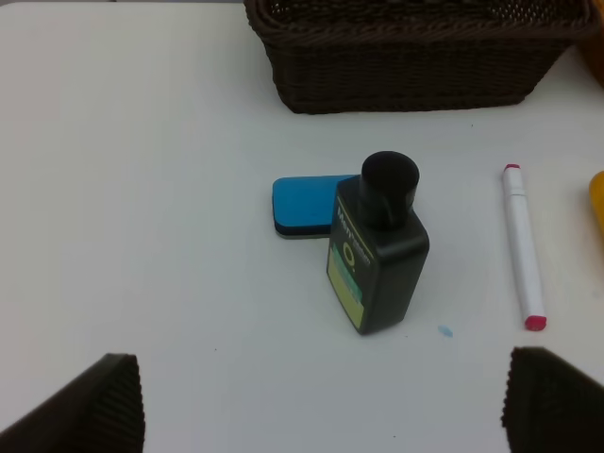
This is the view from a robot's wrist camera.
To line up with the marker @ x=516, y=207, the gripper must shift right.
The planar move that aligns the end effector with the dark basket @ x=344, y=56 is 1.1 in right and 1.0 in up.
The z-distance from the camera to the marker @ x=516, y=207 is 18.1 in.
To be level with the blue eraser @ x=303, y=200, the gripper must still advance 12.5 in.
